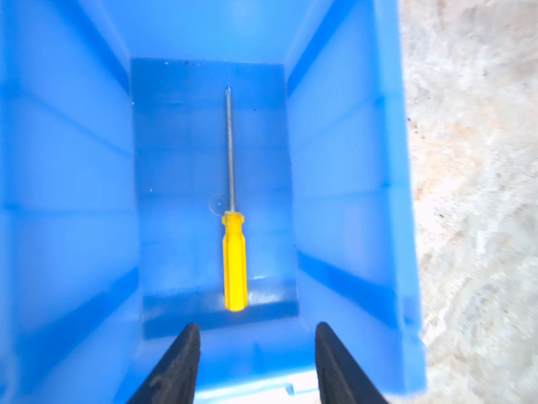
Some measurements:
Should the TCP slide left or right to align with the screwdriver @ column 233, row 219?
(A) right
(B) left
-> (B)
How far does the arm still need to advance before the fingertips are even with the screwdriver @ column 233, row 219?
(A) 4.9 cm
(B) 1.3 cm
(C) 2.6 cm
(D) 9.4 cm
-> (D)
